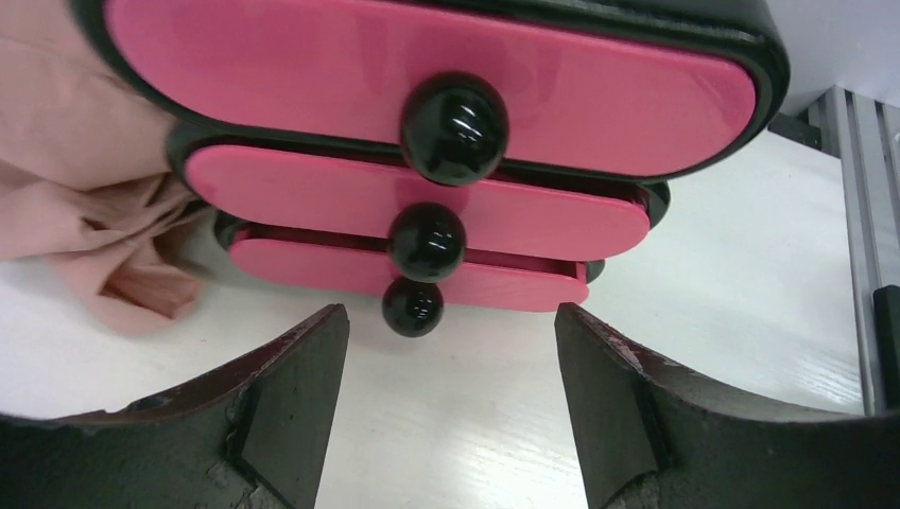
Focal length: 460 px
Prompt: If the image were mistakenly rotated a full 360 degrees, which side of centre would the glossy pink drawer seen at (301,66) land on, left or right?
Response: Left.

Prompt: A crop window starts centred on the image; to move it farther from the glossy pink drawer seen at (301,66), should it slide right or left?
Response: Right.

